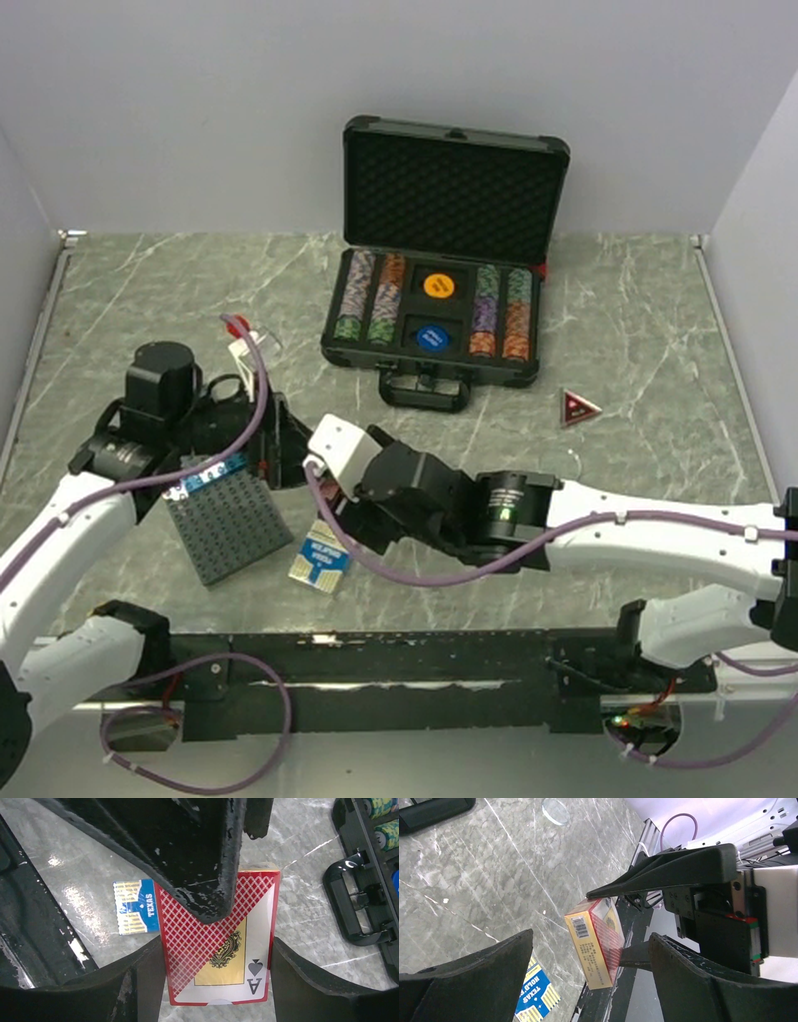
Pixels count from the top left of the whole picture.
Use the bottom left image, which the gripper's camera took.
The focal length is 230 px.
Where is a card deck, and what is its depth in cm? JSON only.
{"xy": [216, 950], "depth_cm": 13.1}
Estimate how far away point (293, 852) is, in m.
0.357
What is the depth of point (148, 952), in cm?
10.9
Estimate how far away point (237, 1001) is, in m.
0.148
